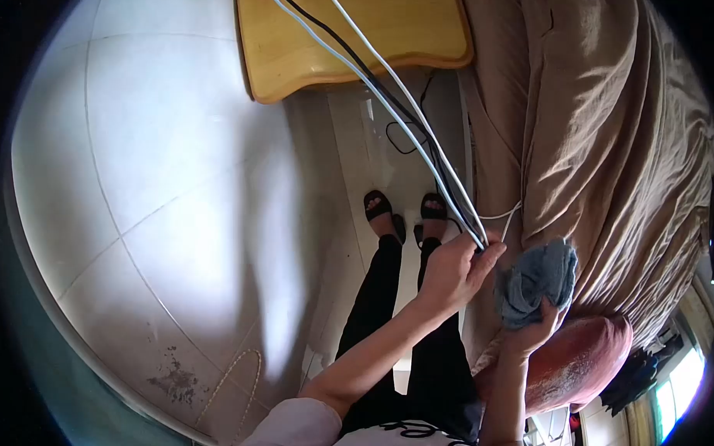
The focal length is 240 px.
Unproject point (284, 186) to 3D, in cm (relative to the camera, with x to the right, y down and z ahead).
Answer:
(-16.1, -8.3, 51.2)

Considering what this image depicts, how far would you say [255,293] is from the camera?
383 mm

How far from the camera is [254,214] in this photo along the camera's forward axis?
0.404 metres

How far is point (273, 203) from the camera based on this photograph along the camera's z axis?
1.535 feet

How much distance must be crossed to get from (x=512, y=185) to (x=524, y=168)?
1.93 inches

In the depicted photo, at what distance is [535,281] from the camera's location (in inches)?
10.74

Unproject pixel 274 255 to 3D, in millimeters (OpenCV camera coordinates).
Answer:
(-166, 65, 457)

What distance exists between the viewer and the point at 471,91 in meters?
0.340

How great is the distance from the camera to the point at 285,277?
488mm

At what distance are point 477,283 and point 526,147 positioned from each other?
20.7 cm

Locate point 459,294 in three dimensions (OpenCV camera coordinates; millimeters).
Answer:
(122, 86, 257)

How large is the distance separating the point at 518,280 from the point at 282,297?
0.435 metres

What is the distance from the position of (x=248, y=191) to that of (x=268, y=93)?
0.599 ft

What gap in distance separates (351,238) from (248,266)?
702mm

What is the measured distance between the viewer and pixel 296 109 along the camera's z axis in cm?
57.8

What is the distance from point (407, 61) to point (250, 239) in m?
0.394

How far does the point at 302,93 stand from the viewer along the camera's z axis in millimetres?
573

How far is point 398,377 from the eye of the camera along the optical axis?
0.515 m
